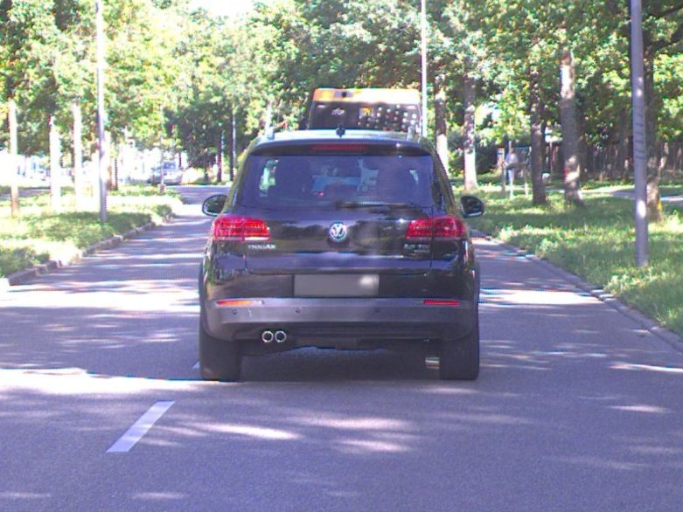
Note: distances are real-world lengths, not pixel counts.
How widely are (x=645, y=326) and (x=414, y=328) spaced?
319 inches

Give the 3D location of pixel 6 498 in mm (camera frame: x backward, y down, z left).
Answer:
(-13767, 1093, 1518)

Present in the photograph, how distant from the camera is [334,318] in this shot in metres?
18.5

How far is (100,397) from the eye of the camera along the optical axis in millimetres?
19182

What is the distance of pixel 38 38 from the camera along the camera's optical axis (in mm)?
59745

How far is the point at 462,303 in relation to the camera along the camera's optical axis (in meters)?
18.7

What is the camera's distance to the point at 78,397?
19.7 metres

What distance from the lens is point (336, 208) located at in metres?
18.5

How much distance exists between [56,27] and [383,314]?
4125 cm

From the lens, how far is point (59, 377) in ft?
70.1

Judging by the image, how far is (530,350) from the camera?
23.4 meters

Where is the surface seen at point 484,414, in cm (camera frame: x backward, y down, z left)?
(-1755, 92, -84)

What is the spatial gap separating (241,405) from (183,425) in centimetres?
127

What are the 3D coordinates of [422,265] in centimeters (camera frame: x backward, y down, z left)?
(-1855, 6, -50)

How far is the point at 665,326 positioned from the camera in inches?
1037

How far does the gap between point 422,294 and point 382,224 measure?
0.51m
